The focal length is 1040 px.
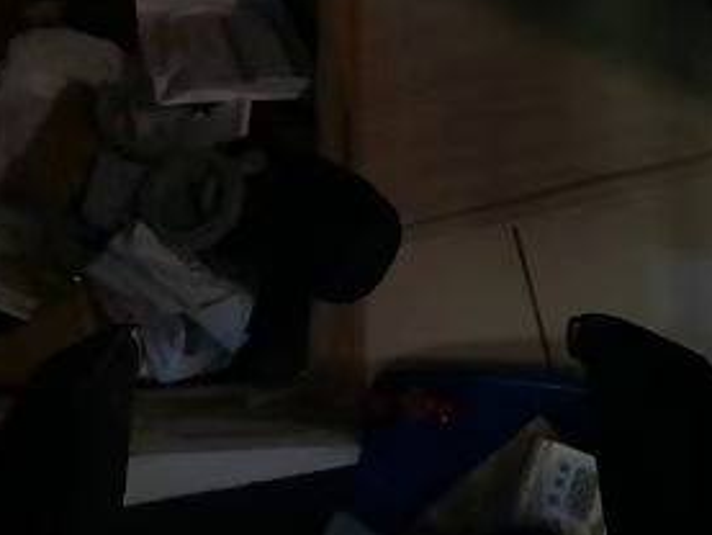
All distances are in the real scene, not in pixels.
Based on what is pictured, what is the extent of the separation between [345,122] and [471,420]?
0.713ft

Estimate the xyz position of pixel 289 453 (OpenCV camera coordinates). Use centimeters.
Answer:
(-4.9, 13.0, 75.0)

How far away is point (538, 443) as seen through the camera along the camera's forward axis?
0.678m

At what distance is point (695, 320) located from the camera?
72.8cm

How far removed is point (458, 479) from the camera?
2.316 feet

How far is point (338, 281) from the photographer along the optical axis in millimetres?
560

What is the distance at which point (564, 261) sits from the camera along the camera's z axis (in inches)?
29.95

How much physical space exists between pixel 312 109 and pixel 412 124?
0.177 meters

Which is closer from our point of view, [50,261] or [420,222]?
[50,261]

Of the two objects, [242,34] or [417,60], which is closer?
[242,34]

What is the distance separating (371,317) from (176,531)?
20.4 cm

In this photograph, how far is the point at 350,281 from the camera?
0.556 m

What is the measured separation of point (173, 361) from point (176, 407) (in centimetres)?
3.1

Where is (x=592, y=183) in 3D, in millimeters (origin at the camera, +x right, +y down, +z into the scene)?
(170, -62, 778)

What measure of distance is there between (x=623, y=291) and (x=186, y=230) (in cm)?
31.6

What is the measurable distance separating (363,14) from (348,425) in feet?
1.144

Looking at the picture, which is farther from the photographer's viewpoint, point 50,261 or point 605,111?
point 605,111

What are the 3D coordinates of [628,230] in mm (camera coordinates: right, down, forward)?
(191, -27, 760)

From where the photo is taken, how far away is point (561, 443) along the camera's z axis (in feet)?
2.259

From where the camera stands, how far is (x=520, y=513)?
26.20 inches

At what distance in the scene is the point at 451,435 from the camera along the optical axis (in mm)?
716
